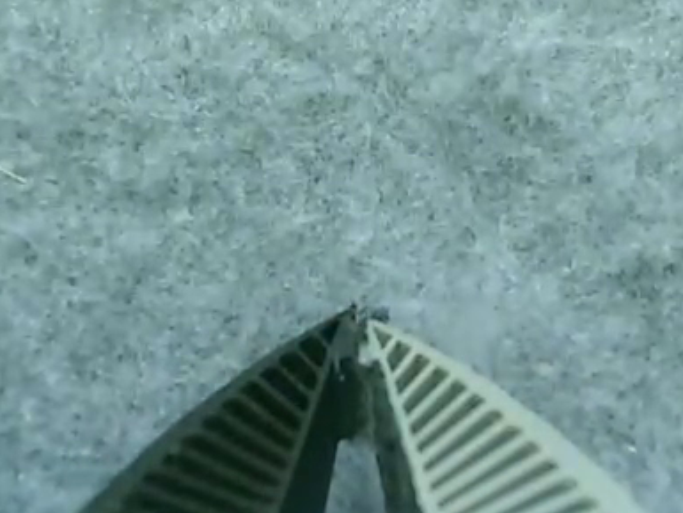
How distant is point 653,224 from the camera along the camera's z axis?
13.7 cm

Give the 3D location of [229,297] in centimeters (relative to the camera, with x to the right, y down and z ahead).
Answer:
(-1.9, 0.7, 14.2)

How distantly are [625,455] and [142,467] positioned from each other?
0.083 meters

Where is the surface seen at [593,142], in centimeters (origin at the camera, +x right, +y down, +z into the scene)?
(4.5, -2.0, 13.8)

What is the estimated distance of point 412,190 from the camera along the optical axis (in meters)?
0.140

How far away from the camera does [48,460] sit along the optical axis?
0.467 feet

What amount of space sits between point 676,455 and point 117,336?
98 mm

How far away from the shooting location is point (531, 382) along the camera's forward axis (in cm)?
13.7

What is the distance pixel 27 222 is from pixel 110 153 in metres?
0.019

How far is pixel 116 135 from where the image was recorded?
144 millimetres

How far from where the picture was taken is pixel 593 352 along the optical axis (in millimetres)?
137

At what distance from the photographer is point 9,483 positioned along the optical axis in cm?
14.3

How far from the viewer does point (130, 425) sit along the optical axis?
142 mm

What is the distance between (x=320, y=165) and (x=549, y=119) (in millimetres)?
42

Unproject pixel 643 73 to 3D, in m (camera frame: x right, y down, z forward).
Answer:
(0.054, -0.033, 0.138)

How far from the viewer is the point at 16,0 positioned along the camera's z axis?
5.78 inches

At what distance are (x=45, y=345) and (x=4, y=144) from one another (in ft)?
0.118

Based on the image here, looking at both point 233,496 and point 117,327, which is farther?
point 117,327

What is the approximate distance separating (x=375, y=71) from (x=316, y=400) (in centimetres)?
6.2

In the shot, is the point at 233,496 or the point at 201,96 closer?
the point at 233,496

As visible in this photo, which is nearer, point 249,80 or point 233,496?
point 233,496
